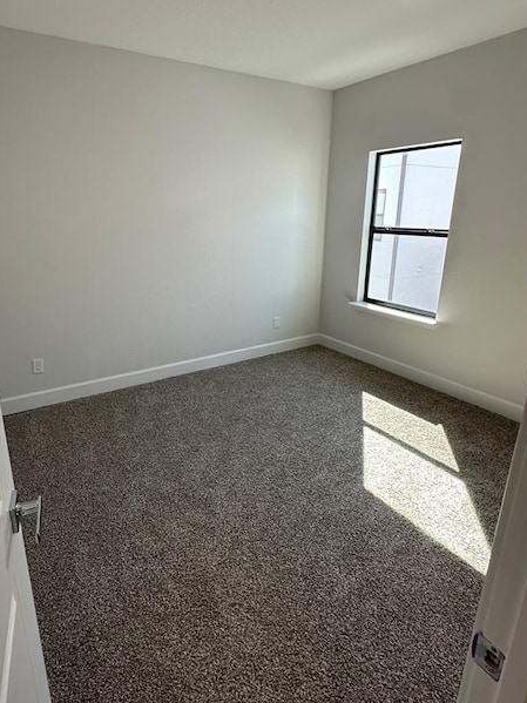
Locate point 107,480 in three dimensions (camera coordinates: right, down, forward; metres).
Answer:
(-0.90, 0.72, 2.33)

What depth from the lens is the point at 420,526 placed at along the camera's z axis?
7.15 feet

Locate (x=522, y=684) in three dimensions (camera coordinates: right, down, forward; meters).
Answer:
(0.31, 0.40, 0.57)

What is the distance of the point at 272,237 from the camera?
12.9 ft

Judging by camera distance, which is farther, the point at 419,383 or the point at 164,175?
the point at 419,383

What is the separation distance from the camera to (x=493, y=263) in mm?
3057

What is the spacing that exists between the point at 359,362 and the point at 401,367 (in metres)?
0.44

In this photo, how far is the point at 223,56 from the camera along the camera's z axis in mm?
2870

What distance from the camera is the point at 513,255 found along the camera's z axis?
9.67 ft

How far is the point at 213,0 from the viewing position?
2052 millimetres

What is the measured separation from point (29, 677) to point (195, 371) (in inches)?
115

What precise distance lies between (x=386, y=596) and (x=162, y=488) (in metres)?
1.19

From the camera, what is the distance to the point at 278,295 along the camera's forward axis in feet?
13.7

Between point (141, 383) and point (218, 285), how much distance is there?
43.6 inches

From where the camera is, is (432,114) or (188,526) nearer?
(188,526)

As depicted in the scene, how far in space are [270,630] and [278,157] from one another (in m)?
3.48

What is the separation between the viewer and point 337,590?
1808 mm

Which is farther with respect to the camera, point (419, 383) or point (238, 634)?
point (419, 383)

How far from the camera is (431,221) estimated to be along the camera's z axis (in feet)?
11.4

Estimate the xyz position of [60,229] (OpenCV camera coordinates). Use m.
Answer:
(-1.47, -0.89, 2.80)

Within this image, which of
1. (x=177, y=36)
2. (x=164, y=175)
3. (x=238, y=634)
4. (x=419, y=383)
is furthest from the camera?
(x=419, y=383)

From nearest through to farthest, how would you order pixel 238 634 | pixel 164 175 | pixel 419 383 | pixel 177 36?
pixel 238 634
pixel 177 36
pixel 164 175
pixel 419 383

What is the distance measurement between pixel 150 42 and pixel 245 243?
1702 millimetres
